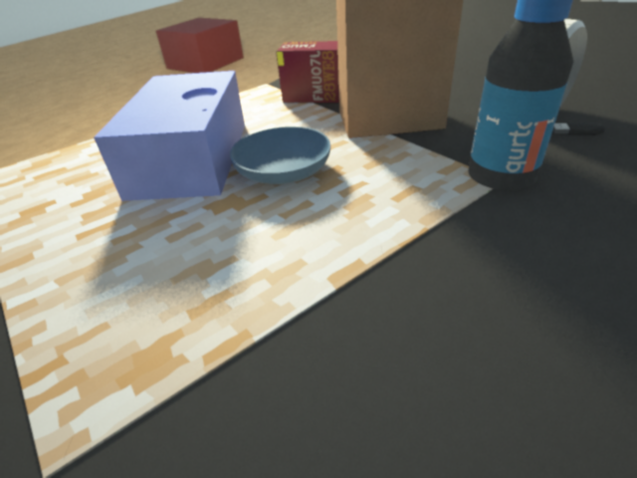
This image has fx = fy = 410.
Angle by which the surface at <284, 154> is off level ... 2 degrees
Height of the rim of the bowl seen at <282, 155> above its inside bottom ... 17 millimetres
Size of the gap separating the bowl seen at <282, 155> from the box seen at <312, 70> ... 109 millimetres
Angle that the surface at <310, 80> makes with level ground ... 90 degrees
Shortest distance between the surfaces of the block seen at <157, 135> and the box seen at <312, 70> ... 65 millimetres
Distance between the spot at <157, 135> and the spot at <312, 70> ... 213 millimetres
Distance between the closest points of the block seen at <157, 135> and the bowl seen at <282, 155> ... 6 millimetres
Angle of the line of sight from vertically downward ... 51 degrees
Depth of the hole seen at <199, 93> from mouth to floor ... 4 millimetres
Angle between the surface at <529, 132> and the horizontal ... 90 degrees
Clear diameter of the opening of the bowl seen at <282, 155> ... 80 millimetres
